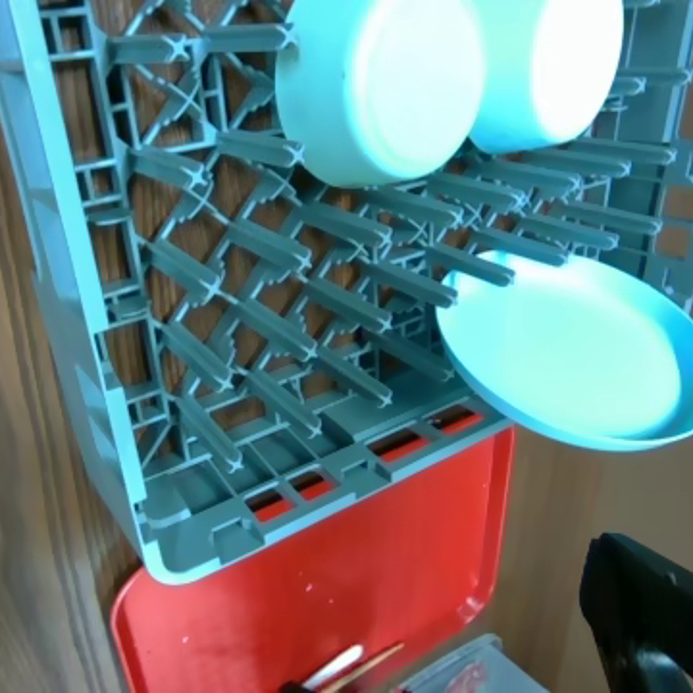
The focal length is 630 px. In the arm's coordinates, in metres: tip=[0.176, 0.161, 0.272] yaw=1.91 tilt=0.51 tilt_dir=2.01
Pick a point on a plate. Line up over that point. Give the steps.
Plate: at (580, 353)
Where the gripper would land: (8, 218)
Gap right in the picture ≈ 0.335 m
Gap up in the picture ≈ -0.101 m
Picture right, in the arm's axes = (cos(yaw), sin(yaw)) = (cos(1.91), sin(1.91)) = (-0.333, 0.943)
Picture up, in the arm's axes = (-sin(yaw), cos(yaw)) = (-0.943, -0.333)
Move = gap right × picture right + gap up × picture up = 0.335 × (-0.333, 0.943) + (-0.101) × (-0.943, -0.333) = (-0.016, 0.350) m
Target = tip + move = (0.176, 0.161) + (-0.016, 0.350) = (0.160, 0.511) m
Length of the move = √((-0.016)² + 0.350²) = 0.350 m
Lined up before moving (within 0.02 m)? 0.350 ≥ 0.02, so no
